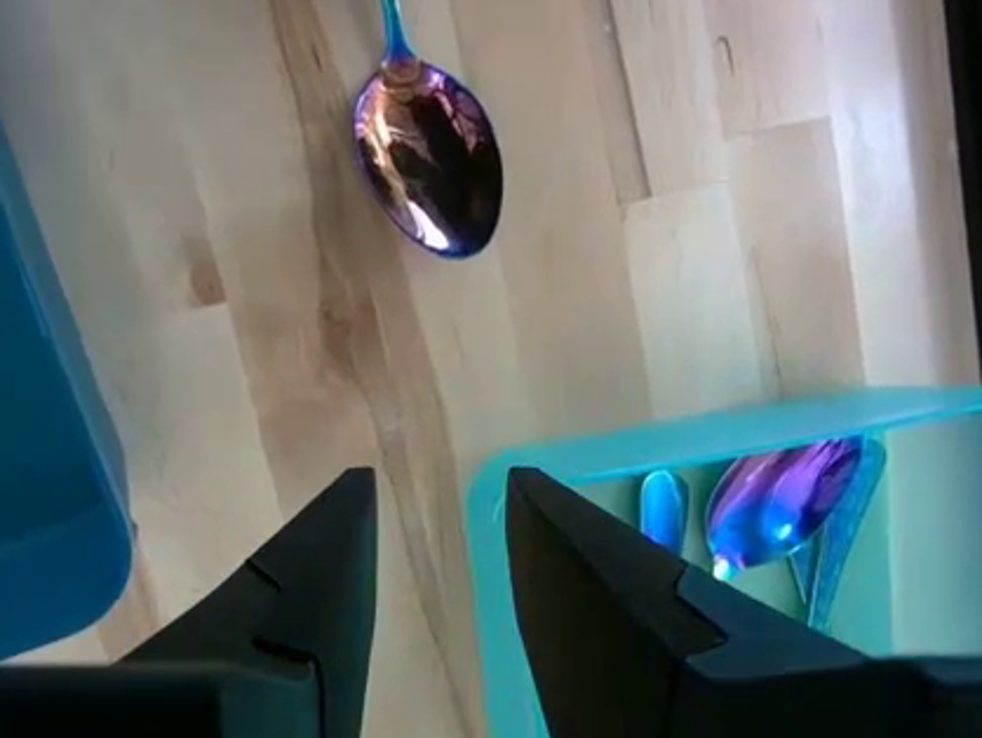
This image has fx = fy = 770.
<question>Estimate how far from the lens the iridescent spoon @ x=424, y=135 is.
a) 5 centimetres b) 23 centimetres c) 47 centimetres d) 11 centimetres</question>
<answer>b</answer>
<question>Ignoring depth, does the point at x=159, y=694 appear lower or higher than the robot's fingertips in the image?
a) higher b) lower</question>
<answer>b</answer>
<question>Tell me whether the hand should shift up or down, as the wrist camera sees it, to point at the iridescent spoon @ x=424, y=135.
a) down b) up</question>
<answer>b</answer>
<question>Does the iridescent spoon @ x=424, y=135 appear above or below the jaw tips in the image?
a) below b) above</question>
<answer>b</answer>
